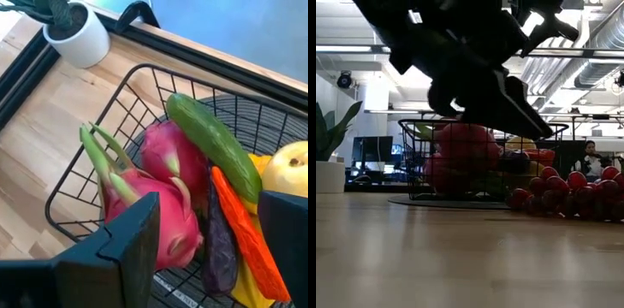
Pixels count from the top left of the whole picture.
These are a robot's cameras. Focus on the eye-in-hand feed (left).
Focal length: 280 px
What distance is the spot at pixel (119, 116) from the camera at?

50.7 centimetres

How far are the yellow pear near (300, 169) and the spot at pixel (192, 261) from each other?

20.1 centimetres

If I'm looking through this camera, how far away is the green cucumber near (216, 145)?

30.6 centimetres

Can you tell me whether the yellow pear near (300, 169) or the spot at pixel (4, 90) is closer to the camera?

the yellow pear near (300, 169)

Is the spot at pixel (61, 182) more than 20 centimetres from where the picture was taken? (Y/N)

Y

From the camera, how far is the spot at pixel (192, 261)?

37.3 centimetres

